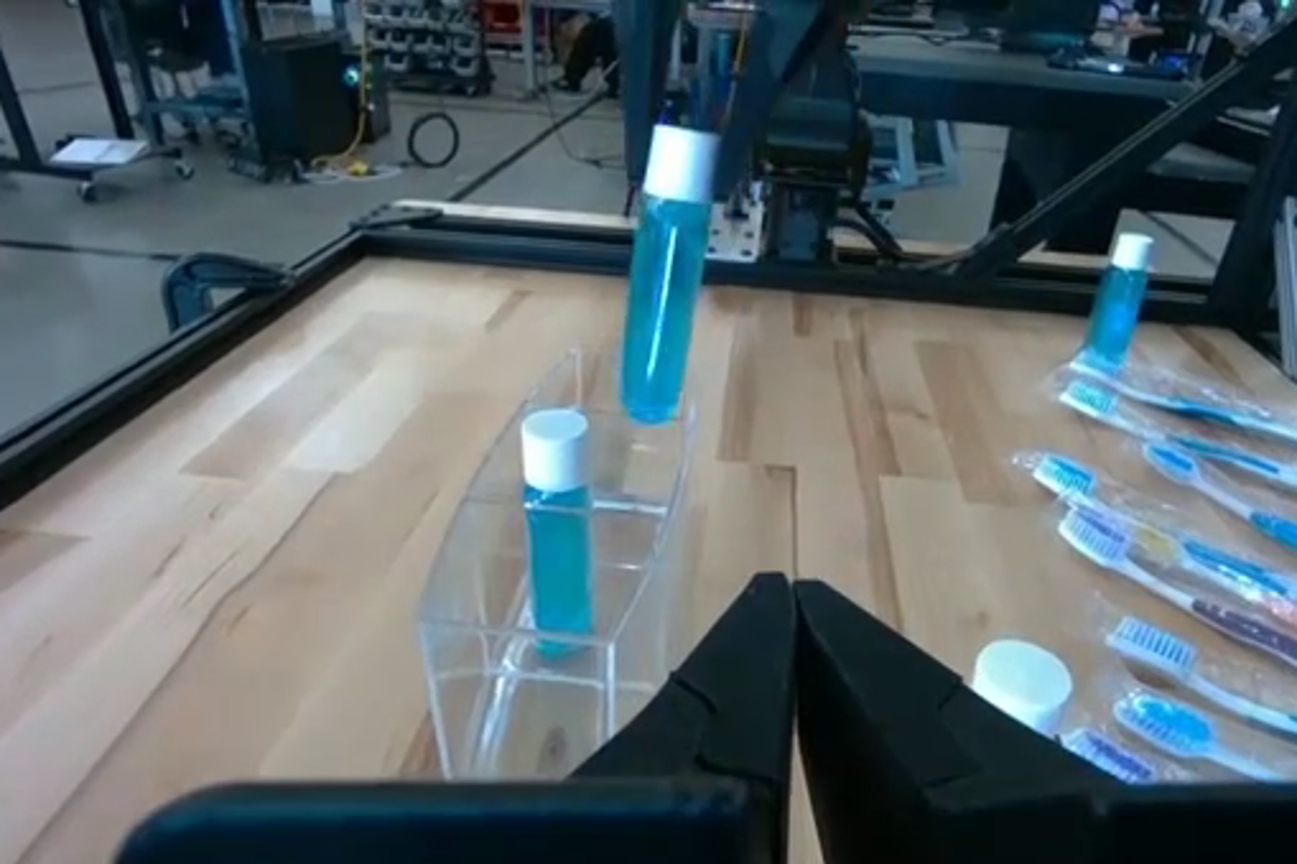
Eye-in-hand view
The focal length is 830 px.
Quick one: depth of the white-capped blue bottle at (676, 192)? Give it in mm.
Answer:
around 243 mm
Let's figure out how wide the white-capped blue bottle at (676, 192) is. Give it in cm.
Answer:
around 2.2 cm
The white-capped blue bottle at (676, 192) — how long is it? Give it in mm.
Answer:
around 91 mm
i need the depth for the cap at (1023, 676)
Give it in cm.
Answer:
around 20.3 cm
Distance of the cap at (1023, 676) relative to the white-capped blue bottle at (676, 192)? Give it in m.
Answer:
around 0.164 m
